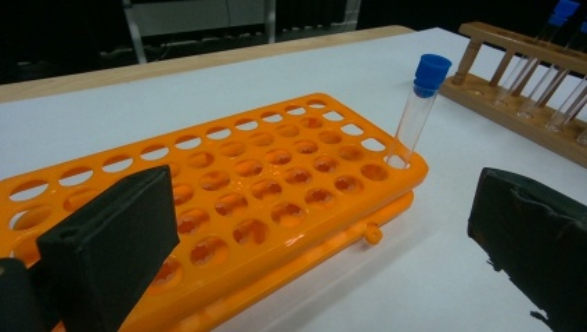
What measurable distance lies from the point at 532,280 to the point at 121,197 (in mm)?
94

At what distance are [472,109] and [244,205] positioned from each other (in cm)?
32.9

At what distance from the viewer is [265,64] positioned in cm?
42.9

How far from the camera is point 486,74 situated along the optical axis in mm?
459

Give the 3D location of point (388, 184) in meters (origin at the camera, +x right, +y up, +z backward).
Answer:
(0.059, -0.011, -0.187)

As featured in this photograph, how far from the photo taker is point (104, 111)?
0.312 m

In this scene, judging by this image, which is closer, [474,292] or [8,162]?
[474,292]

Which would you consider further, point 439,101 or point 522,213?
point 439,101

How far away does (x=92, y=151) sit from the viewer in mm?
264

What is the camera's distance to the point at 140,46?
4.911 feet

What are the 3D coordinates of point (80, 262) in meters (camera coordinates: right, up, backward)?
(-0.038, -0.017, -0.054)

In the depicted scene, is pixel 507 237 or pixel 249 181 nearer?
pixel 507 237

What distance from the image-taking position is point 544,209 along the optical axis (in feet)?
0.207

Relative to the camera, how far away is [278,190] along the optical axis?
0.182 meters

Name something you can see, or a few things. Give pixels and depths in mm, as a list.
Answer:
- rack [242,187]: 177 mm

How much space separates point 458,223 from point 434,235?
0.028 meters

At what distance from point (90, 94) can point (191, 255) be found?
29.0cm

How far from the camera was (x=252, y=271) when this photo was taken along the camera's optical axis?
0.470ft
